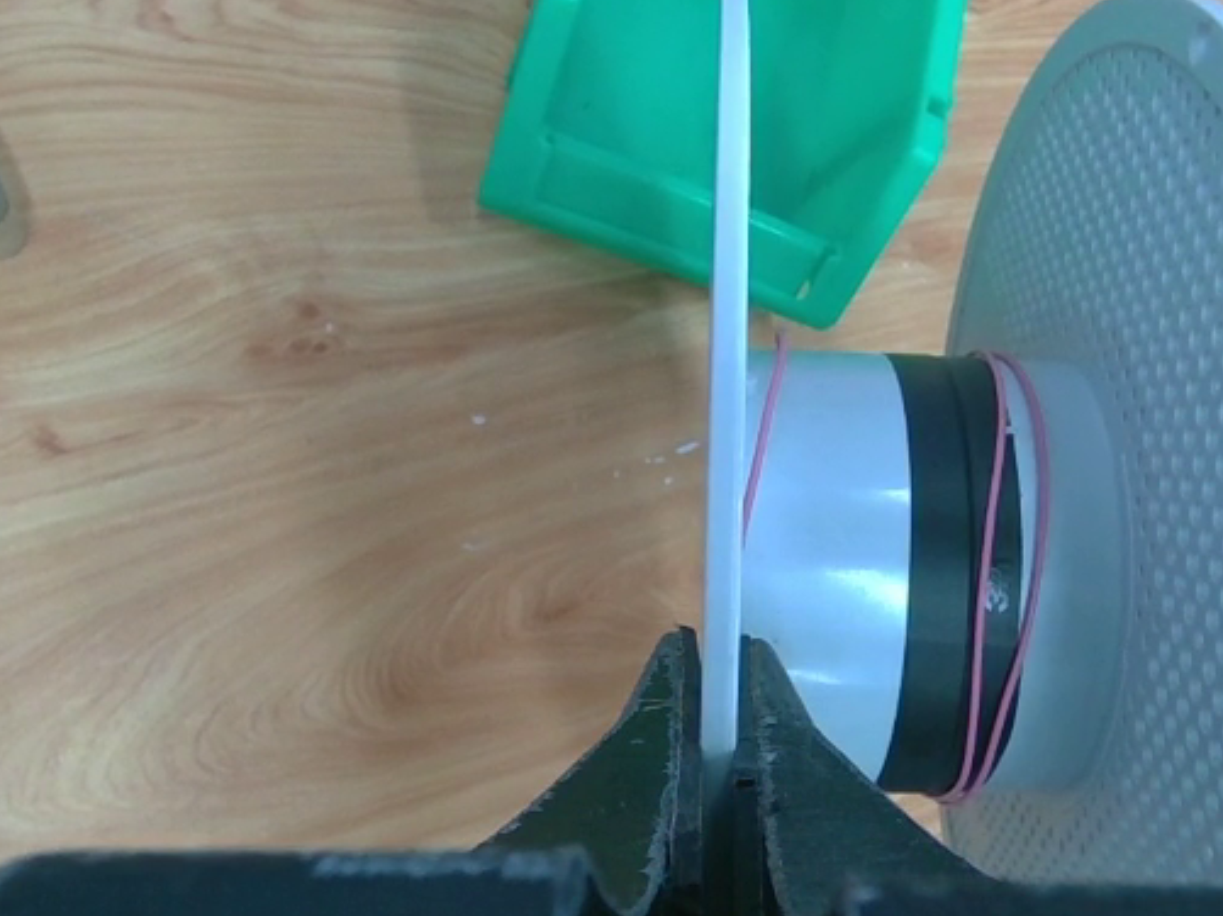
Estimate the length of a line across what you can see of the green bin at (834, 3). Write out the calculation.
Real size ≈ 12.0 cm
Edge pixels: (535, 8), (939, 150)
Size in the image = √((939 − 535)² + (150 − 8)²) = 428 px
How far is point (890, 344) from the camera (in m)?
0.392
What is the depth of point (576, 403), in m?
0.344
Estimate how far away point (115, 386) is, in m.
0.291
